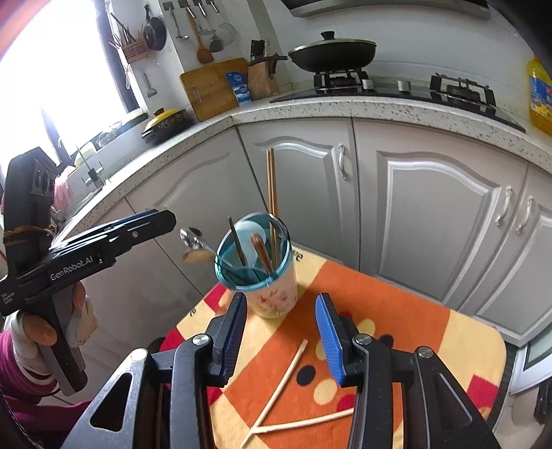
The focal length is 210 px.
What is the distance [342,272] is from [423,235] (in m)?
0.325

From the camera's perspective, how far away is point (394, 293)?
0.326m

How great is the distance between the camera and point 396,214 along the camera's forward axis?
52.9 cm

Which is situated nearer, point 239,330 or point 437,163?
point 239,330

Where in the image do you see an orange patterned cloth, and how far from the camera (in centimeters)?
(397, 311), 30.2 centimeters

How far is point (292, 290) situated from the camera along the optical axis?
333 millimetres

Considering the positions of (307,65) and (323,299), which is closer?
(323,299)

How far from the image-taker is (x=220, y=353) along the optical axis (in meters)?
0.072

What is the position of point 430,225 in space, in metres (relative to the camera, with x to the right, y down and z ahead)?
(0.414, -0.053, 0.466)

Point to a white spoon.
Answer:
[250,231]

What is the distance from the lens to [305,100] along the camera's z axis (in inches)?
18.86

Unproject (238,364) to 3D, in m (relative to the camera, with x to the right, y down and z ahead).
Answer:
(-0.066, 0.200, 0.312)

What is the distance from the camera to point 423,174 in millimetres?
394

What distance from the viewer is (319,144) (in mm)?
543

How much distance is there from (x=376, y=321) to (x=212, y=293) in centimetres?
33.3

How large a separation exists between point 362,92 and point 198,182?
1.932 ft

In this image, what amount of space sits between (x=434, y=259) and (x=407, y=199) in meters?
0.221

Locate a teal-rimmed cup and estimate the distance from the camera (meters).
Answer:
(276,297), 0.305 meters

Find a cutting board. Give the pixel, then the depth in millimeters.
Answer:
[214, 88], 795 millimeters

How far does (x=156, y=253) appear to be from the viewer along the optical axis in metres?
0.643

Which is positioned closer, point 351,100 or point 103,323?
point 351,100
